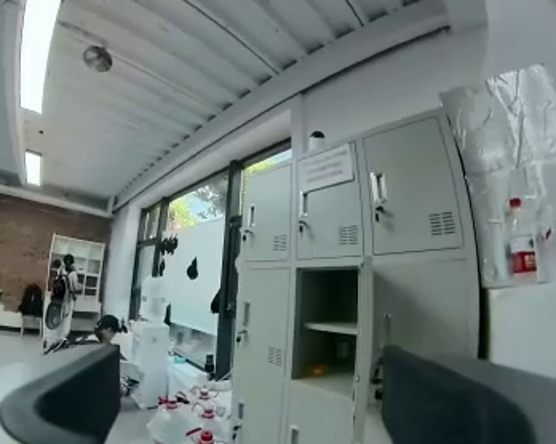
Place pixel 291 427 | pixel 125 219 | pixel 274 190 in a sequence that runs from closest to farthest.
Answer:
pixel 291 427 → pixel 274 190 → pixel 125 219

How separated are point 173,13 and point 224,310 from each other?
2.385 meters

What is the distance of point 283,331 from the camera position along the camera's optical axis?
86.8cm

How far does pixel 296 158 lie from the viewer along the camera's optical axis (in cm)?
102.8

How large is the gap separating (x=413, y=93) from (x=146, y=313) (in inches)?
107.05

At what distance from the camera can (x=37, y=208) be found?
330.4 cm

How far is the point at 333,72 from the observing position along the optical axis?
154.0cm

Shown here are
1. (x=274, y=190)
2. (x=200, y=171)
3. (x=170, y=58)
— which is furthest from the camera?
(x=200, y=171)

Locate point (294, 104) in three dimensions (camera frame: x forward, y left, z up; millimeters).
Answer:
(1749, -141, 891)

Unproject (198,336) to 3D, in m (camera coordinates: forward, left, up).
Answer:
(2.491, 0.883, -1.313)

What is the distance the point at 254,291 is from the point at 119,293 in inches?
148.01

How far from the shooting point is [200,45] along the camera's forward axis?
146.5 cm

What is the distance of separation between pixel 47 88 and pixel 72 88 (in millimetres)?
278

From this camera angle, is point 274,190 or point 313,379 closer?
point 313,379

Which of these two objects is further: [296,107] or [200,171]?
[200,171]

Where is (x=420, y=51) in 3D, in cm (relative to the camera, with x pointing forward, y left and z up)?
(120.7, -88.4, 101.8)

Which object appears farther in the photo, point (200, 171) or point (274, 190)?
point (200, 171)

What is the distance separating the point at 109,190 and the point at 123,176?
93.3 centimetres

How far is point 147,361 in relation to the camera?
186.5cm

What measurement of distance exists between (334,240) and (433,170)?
0.386 m

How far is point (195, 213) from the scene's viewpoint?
9.820ft

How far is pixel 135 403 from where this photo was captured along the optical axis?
5.869 ft

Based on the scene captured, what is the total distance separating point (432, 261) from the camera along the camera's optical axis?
24.47 inches
